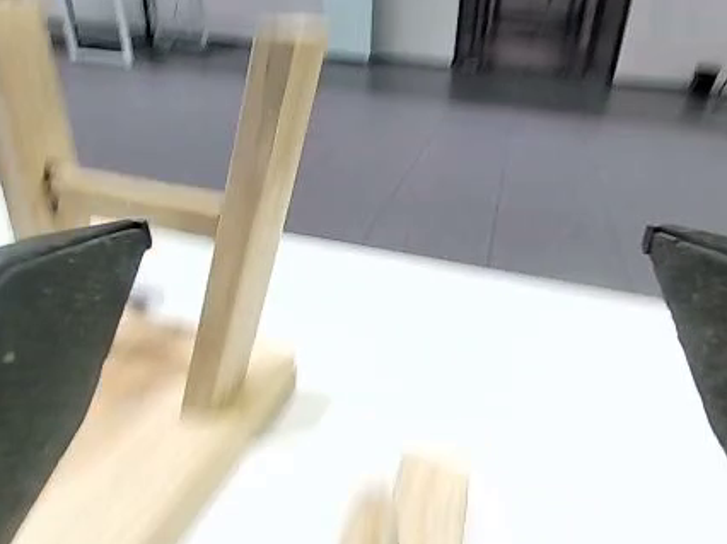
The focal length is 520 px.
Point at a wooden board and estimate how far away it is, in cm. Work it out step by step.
Position in the image: (430, 490)
Edge pixels: (398, 519), (465, 519)
Size in pixels = 465 - 398 = 67 px
Physical size ≈ 3.3 cm
Distance = focal length · physical size / size in pixels = 520 · 3.3 / 67 = 25.6 cm
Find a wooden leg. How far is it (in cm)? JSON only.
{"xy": [290, 45], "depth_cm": 21.2}
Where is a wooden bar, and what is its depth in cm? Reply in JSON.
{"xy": [93, 191], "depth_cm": 27.7}
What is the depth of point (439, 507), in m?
0.266
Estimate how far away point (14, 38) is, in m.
0.269
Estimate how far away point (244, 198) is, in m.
0.234
